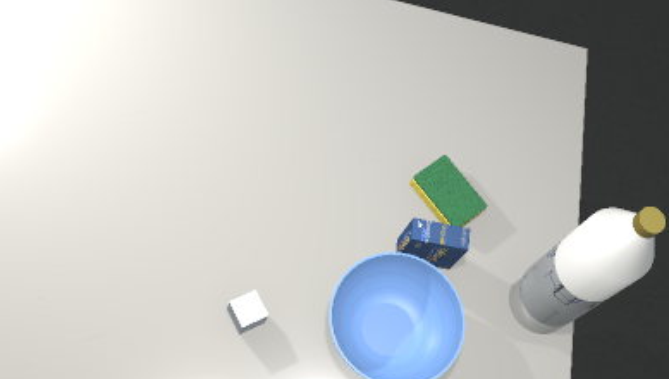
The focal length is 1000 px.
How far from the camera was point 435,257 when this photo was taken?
1.267 meters

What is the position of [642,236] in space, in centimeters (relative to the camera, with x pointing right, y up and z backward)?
(32.5, -5.0, -103.6)

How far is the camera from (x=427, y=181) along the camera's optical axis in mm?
1316

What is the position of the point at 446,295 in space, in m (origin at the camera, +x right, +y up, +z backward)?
(0.141, -0.133, -1.245)

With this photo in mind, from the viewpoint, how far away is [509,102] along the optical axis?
4.657 feet

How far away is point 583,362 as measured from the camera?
7.176 ft

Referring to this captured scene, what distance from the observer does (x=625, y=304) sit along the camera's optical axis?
226.2 centimetres

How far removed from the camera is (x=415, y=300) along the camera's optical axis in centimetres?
126.7

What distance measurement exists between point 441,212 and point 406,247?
8.9 centimetres

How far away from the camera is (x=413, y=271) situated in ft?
4.120

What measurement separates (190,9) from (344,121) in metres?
0.257

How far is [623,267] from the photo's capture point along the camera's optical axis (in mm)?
1069

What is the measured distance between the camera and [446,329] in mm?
1241

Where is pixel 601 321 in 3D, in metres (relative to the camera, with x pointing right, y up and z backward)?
(0.606, -0.299, -2.234)

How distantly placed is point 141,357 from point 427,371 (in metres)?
0.342
